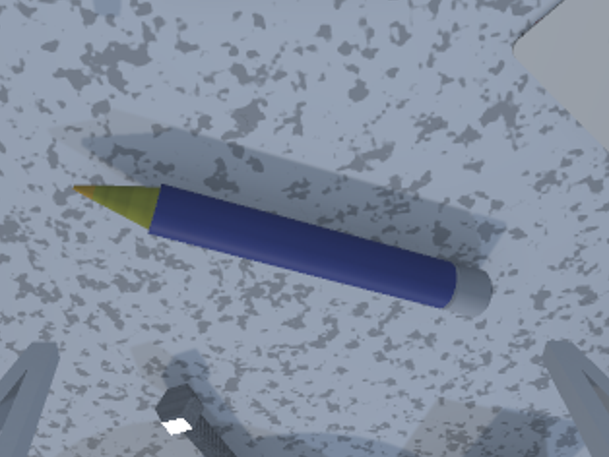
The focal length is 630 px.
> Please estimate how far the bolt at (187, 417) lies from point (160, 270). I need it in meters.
0.051
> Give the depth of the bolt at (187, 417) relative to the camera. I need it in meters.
0.194
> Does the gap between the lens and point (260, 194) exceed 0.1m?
yes
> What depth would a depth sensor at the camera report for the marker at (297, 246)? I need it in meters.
0.154
